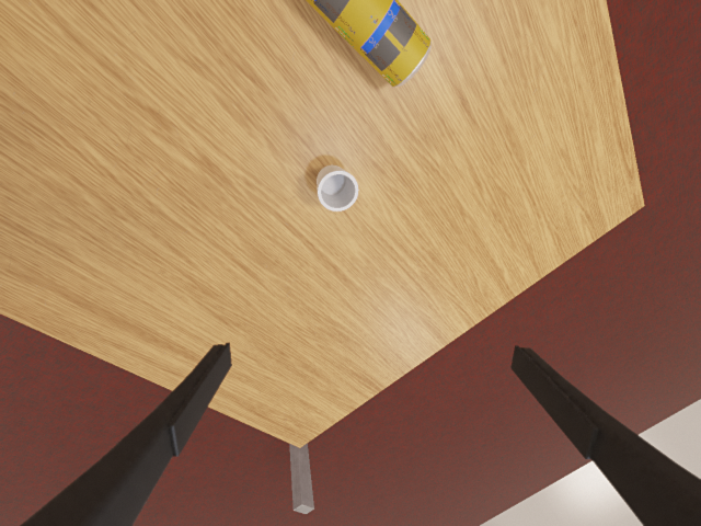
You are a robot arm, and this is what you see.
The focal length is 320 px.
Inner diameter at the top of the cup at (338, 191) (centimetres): 3.9 cm
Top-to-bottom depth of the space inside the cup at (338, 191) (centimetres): 3.7 cm
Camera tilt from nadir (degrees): 33 deg
